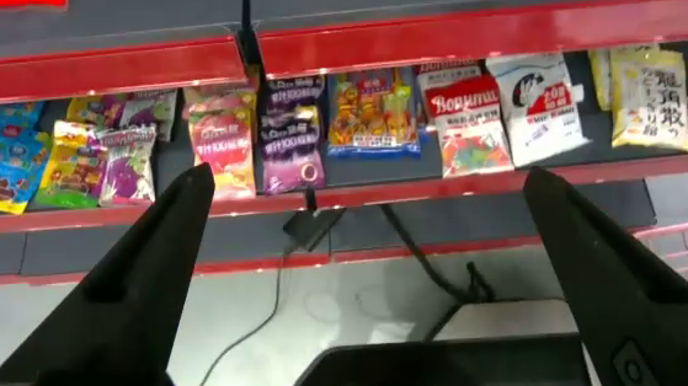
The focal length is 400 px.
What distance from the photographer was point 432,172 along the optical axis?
0.705m

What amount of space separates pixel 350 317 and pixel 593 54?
0.837m

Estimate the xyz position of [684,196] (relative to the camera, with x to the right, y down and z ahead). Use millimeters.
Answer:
(970, 9, 1144)

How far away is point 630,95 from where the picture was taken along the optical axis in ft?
2.321

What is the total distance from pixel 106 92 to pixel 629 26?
44.1 cm

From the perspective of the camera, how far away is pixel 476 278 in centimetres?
113.1

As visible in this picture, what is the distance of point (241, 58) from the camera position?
337mm

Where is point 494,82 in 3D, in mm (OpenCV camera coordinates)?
(260, -189, 702)

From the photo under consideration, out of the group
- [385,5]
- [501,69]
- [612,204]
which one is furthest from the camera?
[612,204]

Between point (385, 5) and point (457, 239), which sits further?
point (457, 239)

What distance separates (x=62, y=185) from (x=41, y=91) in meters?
0.437

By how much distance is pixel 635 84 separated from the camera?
71.3cm

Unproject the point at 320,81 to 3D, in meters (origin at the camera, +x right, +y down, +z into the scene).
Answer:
(-0.043, -0.202, 0.744)

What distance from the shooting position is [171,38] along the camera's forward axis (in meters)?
0.325

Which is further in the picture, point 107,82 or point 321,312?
point 321,312

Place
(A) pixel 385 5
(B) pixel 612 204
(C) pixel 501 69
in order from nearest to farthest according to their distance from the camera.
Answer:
(A) pixel 385 5 < (C) pixel 501 69 < (B) pixel 612 204

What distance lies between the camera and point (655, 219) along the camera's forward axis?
41.23 inches

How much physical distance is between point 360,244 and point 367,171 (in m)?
0.408

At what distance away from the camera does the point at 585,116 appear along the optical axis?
2.381 ft

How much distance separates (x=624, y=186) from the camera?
106.8 cm

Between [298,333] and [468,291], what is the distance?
0.490 meters

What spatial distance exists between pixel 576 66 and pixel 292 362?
97.3cm

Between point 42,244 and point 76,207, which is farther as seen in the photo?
point 42,244
